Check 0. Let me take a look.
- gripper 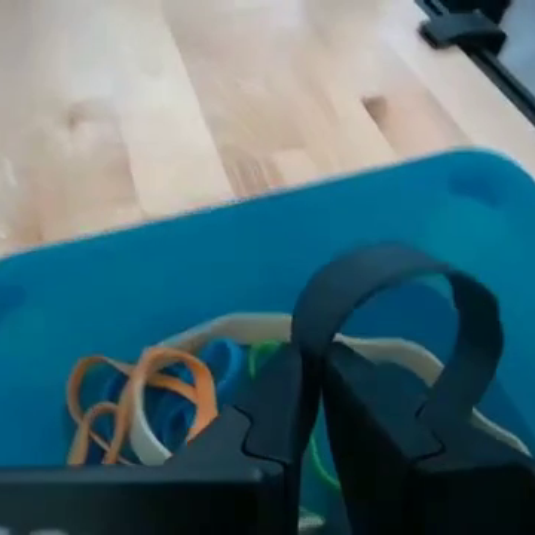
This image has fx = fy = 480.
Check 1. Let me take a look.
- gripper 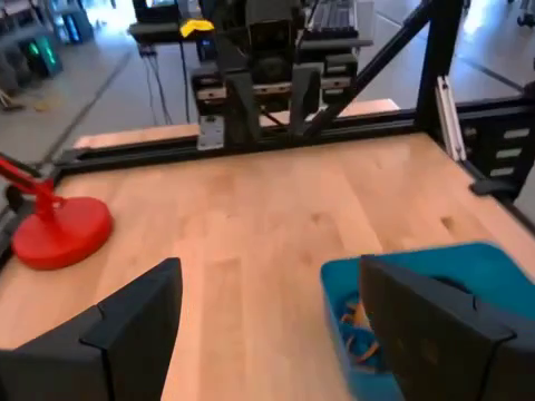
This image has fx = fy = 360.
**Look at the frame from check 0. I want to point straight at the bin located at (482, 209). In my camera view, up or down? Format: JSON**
{"result": "up"}

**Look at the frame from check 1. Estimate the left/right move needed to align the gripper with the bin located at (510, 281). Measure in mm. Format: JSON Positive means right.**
{"right_mm": 250}

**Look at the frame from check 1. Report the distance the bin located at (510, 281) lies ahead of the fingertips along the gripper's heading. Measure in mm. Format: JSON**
{"result_mm": 197}

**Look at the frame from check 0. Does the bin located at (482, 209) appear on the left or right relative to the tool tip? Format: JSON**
{"result": "right"}

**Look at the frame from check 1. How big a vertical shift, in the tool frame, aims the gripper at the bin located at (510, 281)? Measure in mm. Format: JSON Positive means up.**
{"up_mm": -128}

